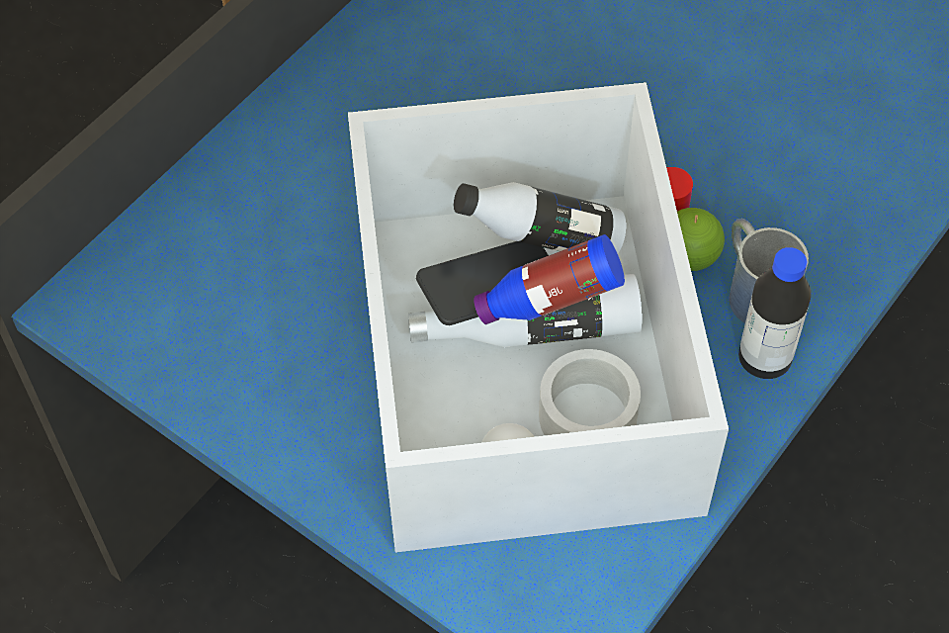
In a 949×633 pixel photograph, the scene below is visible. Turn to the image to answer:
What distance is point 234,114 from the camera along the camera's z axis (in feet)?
6.100

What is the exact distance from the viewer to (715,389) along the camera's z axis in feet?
4.796

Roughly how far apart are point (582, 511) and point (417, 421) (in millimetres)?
200

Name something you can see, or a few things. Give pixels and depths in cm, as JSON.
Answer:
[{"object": "bottle", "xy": [554, 282], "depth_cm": 154.2}]

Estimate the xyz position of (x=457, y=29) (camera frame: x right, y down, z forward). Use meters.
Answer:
(-0.020, -0.335, 1.927)

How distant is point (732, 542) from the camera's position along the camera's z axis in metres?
2.283

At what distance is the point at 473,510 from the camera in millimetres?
1511

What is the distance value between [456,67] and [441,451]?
614 mm

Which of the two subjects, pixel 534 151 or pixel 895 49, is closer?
pixel 534 151

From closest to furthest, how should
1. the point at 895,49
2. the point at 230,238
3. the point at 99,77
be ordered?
the point at 230,238 → the point at 895,49 → the point at 99,77

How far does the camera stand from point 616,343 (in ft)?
5.530

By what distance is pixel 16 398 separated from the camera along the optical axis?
241.7 cm

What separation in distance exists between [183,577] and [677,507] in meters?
0.933

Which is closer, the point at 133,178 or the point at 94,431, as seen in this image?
the point at 133,178

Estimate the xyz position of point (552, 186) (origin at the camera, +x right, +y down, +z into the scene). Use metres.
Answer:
(0.083, -0.138, 1.758)

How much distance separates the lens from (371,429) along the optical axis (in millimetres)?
1637

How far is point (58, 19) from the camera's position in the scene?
9.273ft

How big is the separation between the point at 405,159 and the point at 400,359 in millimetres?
204
